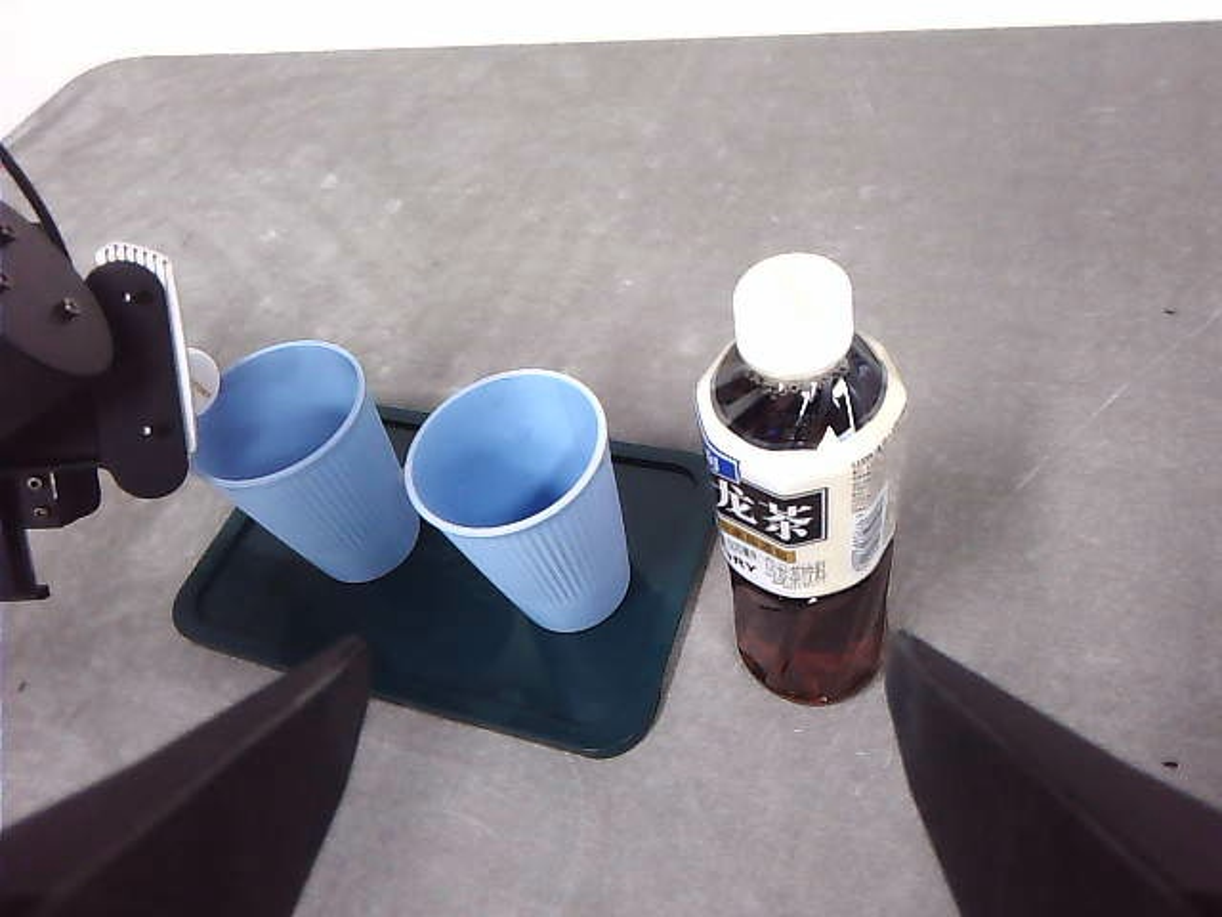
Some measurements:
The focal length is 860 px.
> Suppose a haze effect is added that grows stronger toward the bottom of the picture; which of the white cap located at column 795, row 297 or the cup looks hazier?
the cup
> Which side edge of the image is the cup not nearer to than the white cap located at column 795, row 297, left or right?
right
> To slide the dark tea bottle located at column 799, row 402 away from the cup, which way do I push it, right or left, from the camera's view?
right
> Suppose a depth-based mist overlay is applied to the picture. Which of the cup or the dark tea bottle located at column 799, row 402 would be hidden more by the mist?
the cup
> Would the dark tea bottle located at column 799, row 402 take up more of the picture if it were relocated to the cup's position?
no
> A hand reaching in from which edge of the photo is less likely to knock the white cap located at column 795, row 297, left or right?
left
